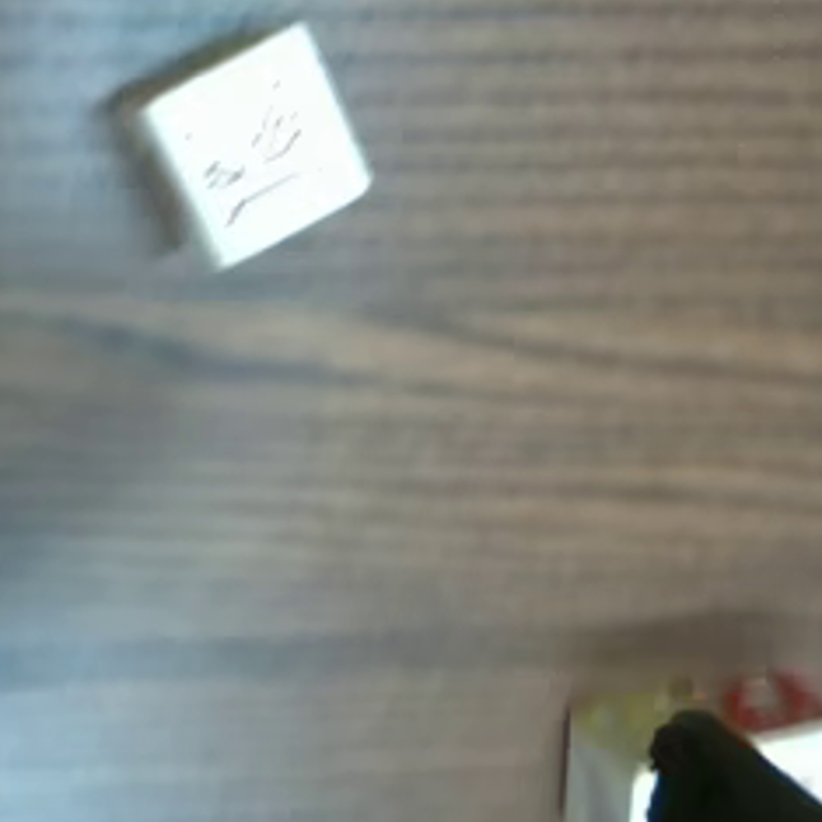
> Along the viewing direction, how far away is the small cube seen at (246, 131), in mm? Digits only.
185
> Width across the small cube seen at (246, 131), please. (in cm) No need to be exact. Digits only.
3
